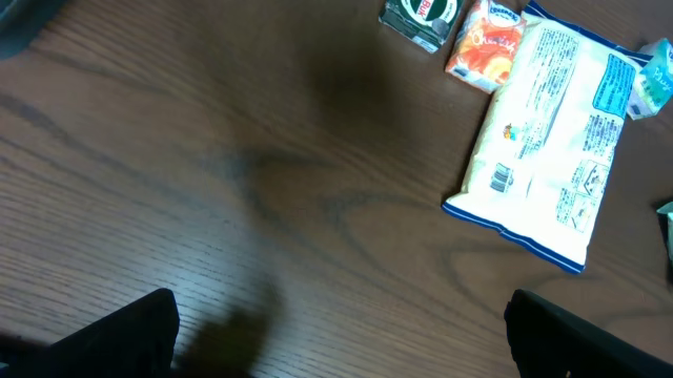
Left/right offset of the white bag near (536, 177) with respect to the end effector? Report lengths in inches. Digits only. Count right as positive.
6.8
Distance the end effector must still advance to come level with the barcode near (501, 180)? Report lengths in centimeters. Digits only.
19.8
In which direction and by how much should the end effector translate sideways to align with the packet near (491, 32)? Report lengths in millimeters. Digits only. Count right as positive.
136
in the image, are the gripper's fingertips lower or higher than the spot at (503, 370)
Higher.
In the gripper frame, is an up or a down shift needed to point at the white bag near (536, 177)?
down
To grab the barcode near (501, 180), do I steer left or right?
right
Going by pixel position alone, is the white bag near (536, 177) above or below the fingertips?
Above.
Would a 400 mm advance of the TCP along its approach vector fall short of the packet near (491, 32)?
Nope.
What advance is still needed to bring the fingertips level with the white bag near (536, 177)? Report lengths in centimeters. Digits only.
19.9
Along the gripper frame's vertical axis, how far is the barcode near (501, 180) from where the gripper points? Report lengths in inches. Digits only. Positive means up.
-2.0
